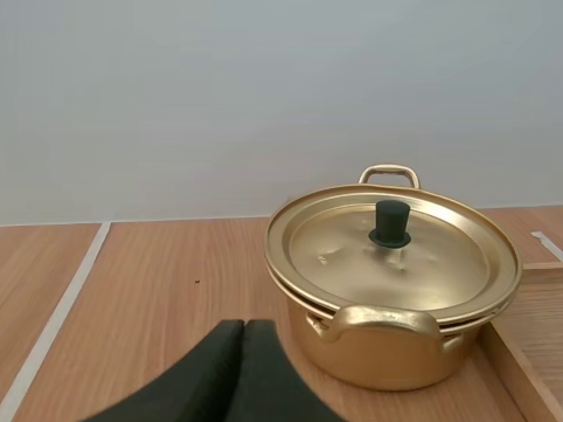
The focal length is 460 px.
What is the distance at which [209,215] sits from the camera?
0.495m

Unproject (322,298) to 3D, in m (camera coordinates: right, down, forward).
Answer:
(0.023, 0.050, 0.255)

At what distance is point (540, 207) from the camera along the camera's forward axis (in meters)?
0.513

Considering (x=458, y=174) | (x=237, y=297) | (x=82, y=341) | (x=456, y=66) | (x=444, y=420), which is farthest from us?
(x=458, y=174)

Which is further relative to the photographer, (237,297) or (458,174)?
(458,174)

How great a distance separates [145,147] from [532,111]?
1.298 ft

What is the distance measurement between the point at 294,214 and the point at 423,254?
9.7 cm

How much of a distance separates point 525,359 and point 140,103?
0.380 m

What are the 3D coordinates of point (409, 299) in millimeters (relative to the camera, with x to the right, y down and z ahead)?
(73, 50, 254)

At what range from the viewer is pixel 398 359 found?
252 millimetres

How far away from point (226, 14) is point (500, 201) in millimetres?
355

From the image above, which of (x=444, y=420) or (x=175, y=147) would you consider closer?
(x=444, y=420)

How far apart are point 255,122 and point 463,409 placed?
0.309 metres

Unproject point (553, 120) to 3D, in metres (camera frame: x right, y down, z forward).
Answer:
(0.285, -0.095, 0.468)

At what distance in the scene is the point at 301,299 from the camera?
0.263 metres

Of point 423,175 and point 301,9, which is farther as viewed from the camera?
point 423,175

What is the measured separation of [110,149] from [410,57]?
0.304m

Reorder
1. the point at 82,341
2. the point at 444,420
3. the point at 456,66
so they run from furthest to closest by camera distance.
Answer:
the point at 456,66 > the point at 82,341 > the point at 444,420

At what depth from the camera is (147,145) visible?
0.455 meters

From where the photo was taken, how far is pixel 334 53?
42.5cm

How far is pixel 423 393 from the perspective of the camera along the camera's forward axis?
28.1cm

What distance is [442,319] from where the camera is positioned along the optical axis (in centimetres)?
23.1

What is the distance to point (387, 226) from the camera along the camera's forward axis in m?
0.292
